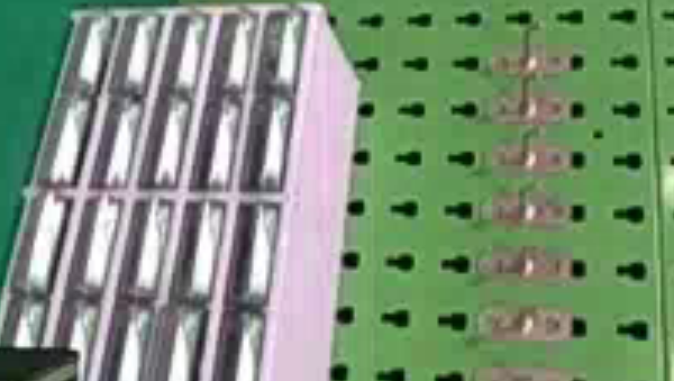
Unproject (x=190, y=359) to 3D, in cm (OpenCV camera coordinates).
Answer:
(-9.7, 11.3, 50.4)

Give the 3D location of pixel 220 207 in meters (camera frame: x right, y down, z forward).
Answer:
(-0.084, 0.012, 0.545)

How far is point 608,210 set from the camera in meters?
0.620

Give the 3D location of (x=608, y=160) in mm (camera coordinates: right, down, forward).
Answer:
(244, -27, 635)

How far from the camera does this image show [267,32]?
1.913ft

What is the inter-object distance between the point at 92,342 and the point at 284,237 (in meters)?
0.154

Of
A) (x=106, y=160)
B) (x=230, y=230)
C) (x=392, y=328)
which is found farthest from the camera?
(x=392, y=328)

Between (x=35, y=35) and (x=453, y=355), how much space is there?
434mm

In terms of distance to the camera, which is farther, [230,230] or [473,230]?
[473,230]

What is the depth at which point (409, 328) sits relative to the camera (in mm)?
633

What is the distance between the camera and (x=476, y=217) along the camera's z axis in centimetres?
64.8

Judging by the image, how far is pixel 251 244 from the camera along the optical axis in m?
0.527

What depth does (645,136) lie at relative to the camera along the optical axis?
63.3cm

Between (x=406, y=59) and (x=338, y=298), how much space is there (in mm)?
244

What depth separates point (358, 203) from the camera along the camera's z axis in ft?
2.258

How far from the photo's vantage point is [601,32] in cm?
67.4

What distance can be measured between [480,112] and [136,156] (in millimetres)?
311

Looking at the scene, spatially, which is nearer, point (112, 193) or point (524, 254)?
point (112, 193)

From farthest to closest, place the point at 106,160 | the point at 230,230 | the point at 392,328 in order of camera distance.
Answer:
the point at 392,328, the point at 106,160, the point at 230,230

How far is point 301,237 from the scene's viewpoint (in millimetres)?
563

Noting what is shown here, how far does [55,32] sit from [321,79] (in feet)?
0.746

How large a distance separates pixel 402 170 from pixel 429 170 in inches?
1.00
